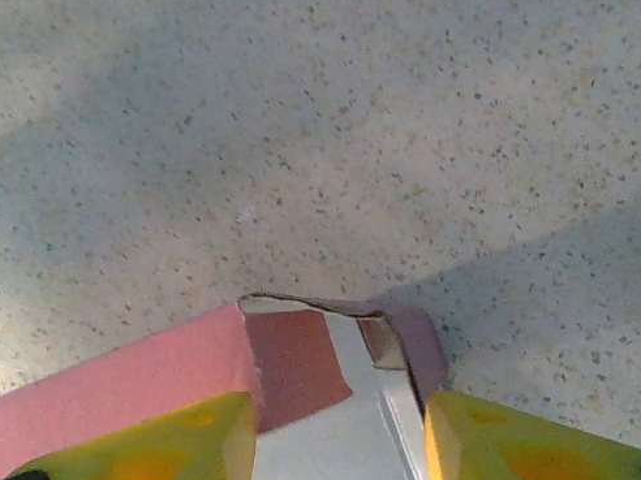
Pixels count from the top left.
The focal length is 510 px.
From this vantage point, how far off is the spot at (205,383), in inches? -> 4.1
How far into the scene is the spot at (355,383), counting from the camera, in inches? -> 8.8
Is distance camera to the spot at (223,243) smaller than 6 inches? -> No
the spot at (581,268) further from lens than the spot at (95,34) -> No
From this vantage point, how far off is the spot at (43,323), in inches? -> 10.9
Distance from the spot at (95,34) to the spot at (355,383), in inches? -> 9.9
